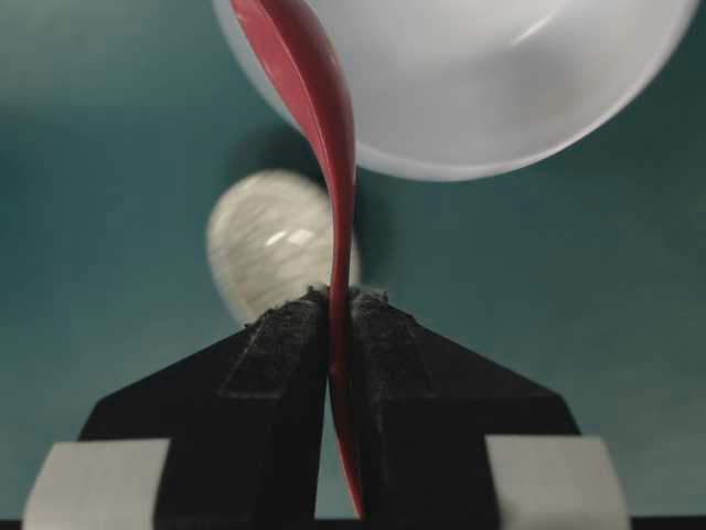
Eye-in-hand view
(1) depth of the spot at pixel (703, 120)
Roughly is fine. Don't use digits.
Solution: twenty-seven centimetres
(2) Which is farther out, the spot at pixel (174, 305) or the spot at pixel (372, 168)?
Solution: the spot at pixel (174, 305)
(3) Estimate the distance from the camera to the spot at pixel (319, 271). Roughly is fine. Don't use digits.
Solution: thirty-one centimetres
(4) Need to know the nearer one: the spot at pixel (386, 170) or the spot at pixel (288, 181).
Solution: the spot at pixel (386, 170)
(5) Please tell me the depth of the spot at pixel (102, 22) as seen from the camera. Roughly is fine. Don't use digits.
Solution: thirty-three centimetres
